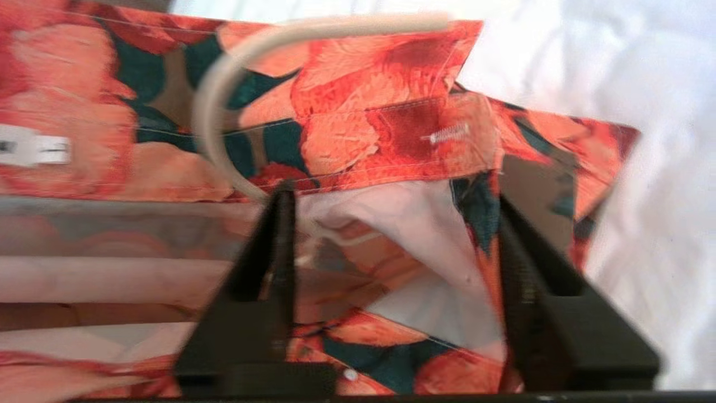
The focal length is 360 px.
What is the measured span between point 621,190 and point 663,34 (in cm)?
11.5

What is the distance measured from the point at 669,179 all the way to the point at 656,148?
2.5 centimetres

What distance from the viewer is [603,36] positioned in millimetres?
278

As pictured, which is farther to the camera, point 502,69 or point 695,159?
point 502,69

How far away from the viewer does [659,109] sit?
0.253 metres

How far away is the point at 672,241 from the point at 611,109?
10.4 cm

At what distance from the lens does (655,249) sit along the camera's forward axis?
9.21 inches

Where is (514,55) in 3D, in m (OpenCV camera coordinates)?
(0.138, -0.130, 0.316)

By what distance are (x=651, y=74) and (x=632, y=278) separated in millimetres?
148

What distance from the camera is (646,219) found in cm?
24.3

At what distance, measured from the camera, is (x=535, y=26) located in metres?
0.309

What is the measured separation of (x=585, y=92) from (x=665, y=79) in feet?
0.161

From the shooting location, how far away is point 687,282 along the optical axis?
0.222 metres

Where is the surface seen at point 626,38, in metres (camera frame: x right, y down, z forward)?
(0.203, -0.123, 0.268)

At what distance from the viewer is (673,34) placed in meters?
0.251

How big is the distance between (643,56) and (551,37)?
0.069 m

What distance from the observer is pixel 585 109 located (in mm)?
281

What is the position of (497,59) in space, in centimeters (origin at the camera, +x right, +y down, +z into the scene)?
(12.5, -12.9, 32.4)

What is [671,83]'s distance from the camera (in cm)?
25.0
